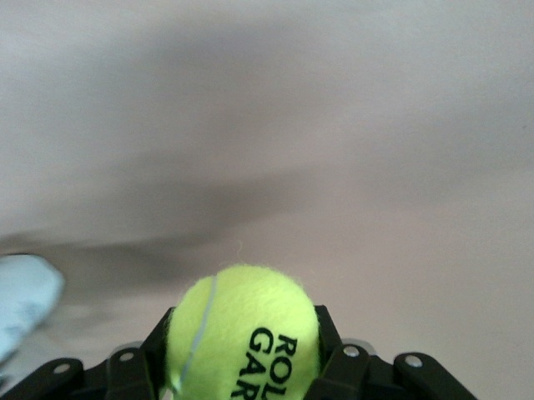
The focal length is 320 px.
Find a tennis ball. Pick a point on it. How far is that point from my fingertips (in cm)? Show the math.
Where the fingertips would meet: pixel (247, 318), depth ≈ 16.4 cm
Tennis ball: pixel (244, 327), depth ≈ 11.1 cm
Ahead = object depth - fingertip depth = 11.1 - 16.4 = -5.3 cm
Right of the fingertips ≈ 0.2 cm
Down from the fingertips ≈ -1.6 cm
Distance = √(ahead² + right² + down²) = √((-5.3)² + 0.2² + (-1.6)²) = 5.5 cm
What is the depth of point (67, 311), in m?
0.396
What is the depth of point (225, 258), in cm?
33.2
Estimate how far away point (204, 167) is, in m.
0.277
